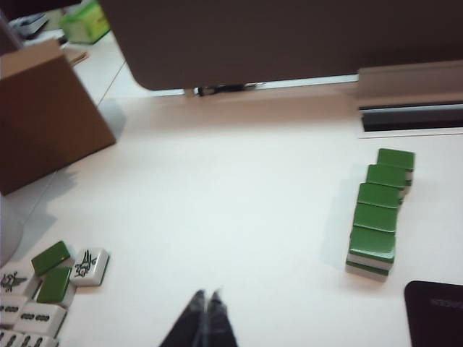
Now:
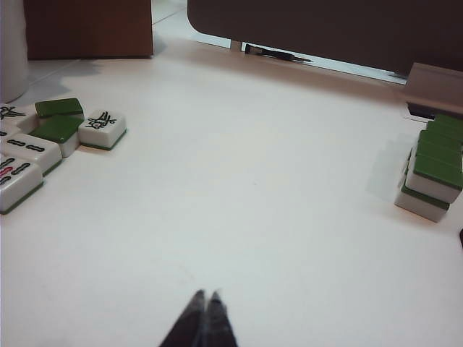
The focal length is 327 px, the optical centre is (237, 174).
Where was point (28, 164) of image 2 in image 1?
[41, 339]
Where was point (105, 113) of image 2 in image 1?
[87, 252]
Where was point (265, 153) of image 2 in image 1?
[228, 241]
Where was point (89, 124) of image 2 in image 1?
[76, 273]
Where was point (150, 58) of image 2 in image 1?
[114, 142]
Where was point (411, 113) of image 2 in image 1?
[365, 129]
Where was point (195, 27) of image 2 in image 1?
[145, 86]
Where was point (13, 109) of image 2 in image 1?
[16, 275]
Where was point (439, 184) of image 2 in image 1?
[372, 259]
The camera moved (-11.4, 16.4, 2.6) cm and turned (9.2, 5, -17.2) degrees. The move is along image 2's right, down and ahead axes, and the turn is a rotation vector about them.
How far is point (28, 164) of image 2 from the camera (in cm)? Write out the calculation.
Match in image 1: (41, 339)
Lens distortion: small
With the camera's turn undone = (41, 339) rotated by (-9.2, -5, 17.2) degrees = (-76, 341)
Shift in y = 341 - 164 = 177 px
Pixels from centre = 341 - 174 = 167 px
Depth = (focal length * move down - pixels from centre * move ahead) / shift = (327 * 16.4 - 167 * 2.6) / 177 = (5362.8 - 434.2) / 177 = 4928.6 / 177 = 27.8 cm
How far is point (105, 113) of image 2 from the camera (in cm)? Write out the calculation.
Match in image 1: (87, 252)
Lens distortion: small
With the camera's turn undone = (87, 252) rotated by (-9.2, -5, 17.2) degrees = (17, 257)
Shift in y = 257 - 113 = 144 px
Pixels from centre = 257 - 174 = 83 px
Depth = (focal length * move down - pixels from centre * move ahead) / shift = (327 * 16.4 - 83 * 2.6) / 144 = (5362.8 - 215.8) / 144 = 5147 / 144 = 35.7 cm
